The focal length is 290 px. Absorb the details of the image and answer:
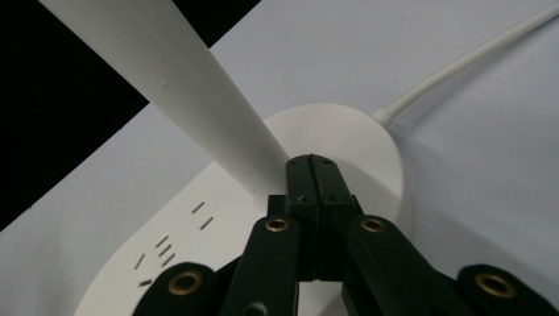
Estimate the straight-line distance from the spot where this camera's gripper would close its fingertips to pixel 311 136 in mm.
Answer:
30

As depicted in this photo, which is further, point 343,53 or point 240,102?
point 343,53

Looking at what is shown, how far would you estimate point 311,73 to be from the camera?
0.221 meters

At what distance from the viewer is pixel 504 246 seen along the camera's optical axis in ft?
0.335

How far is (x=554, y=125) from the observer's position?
0.387 ft

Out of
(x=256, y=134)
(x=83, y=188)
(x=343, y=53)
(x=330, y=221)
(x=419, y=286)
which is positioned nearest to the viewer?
(x=419, y=286)

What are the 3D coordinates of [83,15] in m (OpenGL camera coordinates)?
(-0.040, 0.030, -0.059)

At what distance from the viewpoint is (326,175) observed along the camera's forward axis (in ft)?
0.278

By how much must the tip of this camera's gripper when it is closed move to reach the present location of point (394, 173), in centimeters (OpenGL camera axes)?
(3.4, 0.1, 0.7)

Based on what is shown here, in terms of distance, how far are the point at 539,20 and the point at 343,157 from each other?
12.9 centimetres

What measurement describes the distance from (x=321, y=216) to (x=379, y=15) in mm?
209

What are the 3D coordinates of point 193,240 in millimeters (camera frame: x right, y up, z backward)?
(-40, -38, -133)

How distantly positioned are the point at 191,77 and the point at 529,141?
0.135 m

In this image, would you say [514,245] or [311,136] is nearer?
[514,245]

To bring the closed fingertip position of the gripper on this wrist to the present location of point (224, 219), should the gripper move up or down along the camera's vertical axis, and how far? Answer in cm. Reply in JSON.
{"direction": "down", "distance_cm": 2.2}

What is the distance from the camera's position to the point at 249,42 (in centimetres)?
30.9

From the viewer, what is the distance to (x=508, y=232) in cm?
10.4

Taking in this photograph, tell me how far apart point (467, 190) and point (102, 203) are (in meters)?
0.272

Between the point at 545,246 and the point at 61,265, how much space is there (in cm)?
29.8

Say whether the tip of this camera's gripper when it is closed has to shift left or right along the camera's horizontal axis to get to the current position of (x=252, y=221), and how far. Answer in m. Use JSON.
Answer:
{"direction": "left", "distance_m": 0.020}

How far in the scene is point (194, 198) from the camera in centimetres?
15.0

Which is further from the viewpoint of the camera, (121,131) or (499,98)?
(121,131)

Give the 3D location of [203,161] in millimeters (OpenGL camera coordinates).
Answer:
(-57, -3, -219)

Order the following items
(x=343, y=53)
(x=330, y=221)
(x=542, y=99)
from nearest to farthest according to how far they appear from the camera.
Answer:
(x=330, y=221), (x=542, y=99), (x=343, y=53)

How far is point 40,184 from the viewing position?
1.164ft

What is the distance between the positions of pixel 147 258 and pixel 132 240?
0.068 feet

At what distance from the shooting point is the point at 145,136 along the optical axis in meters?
0.290
